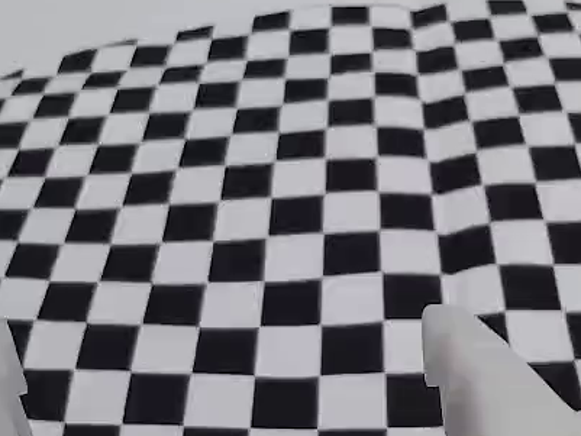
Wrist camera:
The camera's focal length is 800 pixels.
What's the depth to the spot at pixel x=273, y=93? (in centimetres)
35.2 cm
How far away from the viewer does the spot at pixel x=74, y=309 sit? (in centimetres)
26.8 cm
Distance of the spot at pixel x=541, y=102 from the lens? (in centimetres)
32.3 cm
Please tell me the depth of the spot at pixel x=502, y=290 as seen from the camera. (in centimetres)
25.5 cm
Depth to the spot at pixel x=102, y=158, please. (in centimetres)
33.0 cm
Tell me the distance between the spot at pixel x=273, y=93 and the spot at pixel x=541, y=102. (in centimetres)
11.8 cm
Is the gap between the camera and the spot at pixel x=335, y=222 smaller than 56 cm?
yes
